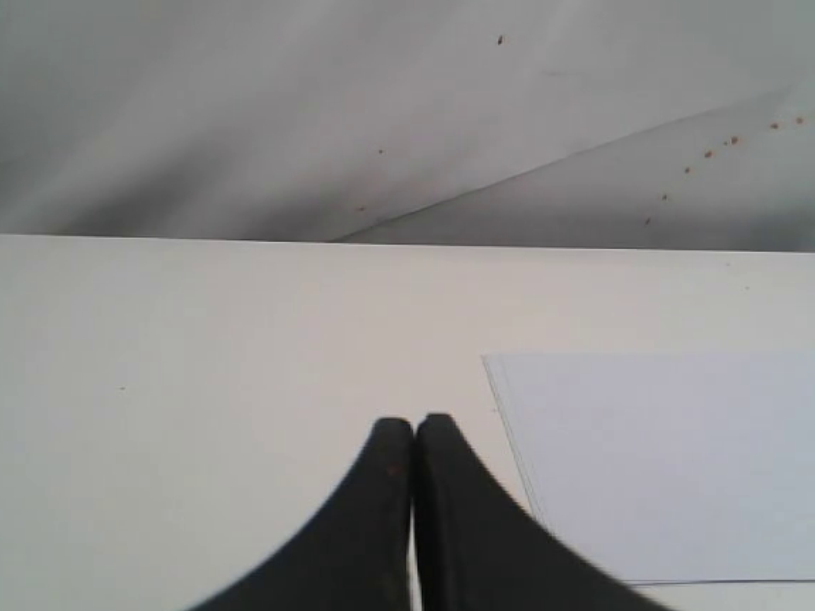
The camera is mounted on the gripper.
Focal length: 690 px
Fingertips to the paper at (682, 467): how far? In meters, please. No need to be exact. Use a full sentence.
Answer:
The paper at (682, 467) lies roughly 0.37 m from the fingertips.
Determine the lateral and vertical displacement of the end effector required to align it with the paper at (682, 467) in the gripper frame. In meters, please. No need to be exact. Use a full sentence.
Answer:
To center the paper at (682, 467) on the tool axis, the gripper moves 0.17 m to the right and 0.18 m down.
